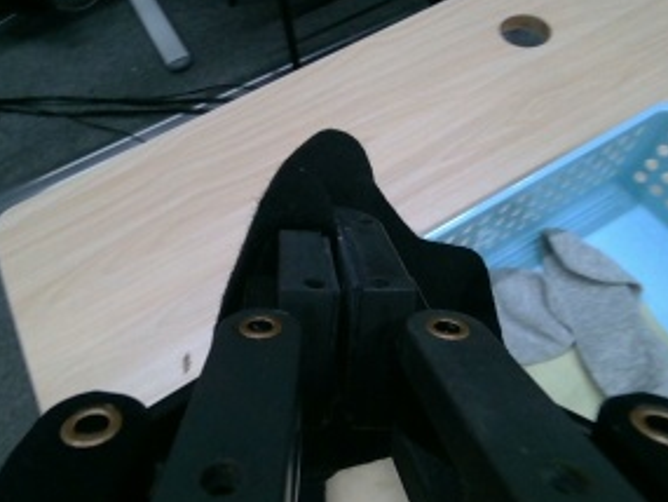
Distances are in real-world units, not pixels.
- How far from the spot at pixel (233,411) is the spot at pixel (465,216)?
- 29.2 cm.
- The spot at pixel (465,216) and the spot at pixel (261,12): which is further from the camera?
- The spot at pixel (261,12).
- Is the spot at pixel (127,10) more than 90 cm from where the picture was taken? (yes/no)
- Yes.
